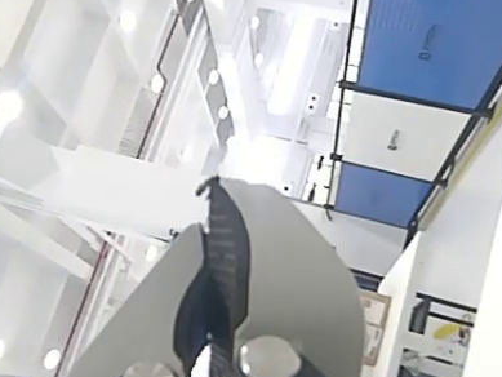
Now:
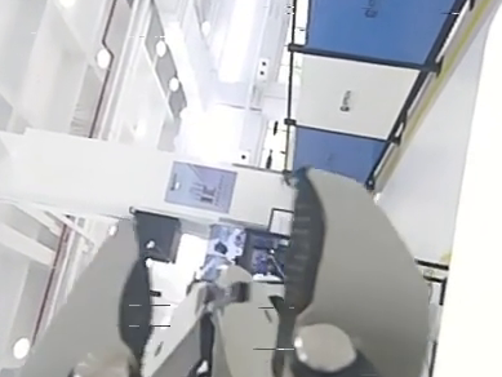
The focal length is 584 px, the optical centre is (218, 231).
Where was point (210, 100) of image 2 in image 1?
[258, 130]
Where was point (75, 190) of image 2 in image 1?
[119, 208]
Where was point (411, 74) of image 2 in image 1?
[461, 118]
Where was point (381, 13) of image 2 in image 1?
[435, 56]
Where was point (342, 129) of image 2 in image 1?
[388, 168]
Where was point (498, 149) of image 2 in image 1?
out of view
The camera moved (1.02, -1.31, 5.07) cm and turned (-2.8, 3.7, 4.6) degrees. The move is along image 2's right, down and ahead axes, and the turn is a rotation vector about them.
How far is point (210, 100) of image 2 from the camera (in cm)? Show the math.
In image 1: (258, 130)
Lens distortion: small
Without the rotation = (258, 130) rotated by (2.8, -3.7, -4.6) degrees = (211, 99)
Disparity in x = 211 - 210 = 1 px, too small to triangulate
Depth ≈ 821.9 cm
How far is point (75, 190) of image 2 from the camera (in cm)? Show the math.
In image 1: (119, 208)
Lens distortion: small
Without the rotation = (119, 208) rotated by (2.8, -3.7, -4.6) degrees = (77, 189)
Disparity in x = 77 - 75 = 2 px, too small to triangulate
Depth ≈ 585.4 cm
